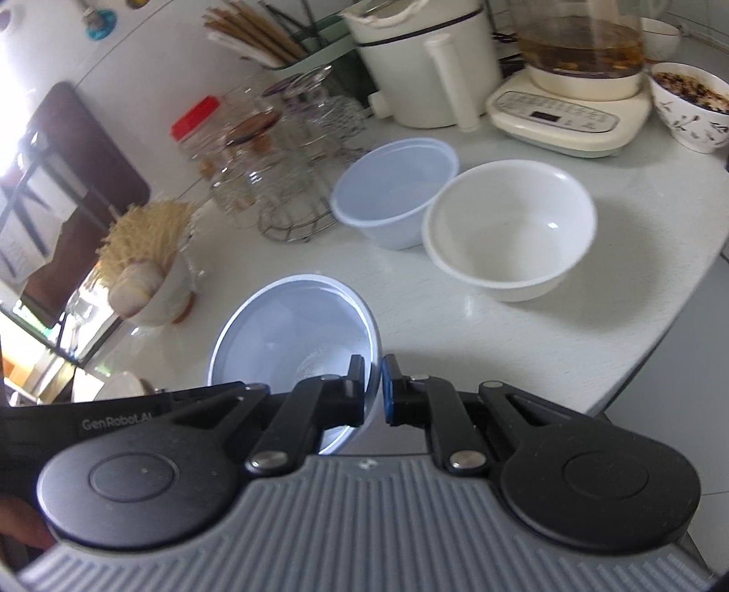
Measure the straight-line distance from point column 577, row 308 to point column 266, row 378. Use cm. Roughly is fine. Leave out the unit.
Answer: 21
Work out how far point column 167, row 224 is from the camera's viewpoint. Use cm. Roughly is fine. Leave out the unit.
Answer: 35
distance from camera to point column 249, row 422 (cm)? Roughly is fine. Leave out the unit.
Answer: 7
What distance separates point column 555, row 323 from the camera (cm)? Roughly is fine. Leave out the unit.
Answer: 20
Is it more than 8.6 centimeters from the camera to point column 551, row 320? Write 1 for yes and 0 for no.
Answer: 1
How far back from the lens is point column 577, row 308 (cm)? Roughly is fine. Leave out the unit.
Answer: 20
